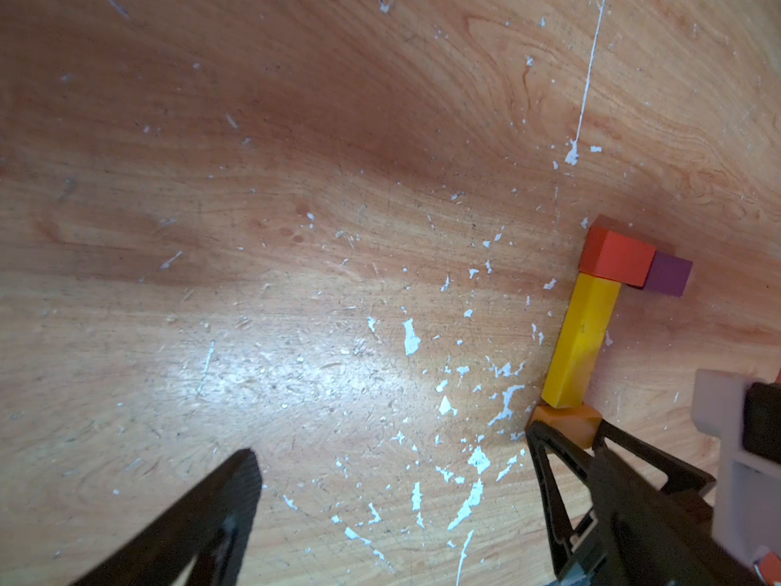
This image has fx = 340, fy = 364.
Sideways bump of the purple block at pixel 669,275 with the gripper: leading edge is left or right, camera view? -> right
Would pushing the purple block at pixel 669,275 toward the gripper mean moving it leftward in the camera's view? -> yes
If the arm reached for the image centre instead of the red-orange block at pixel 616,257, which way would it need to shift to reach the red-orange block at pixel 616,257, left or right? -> right
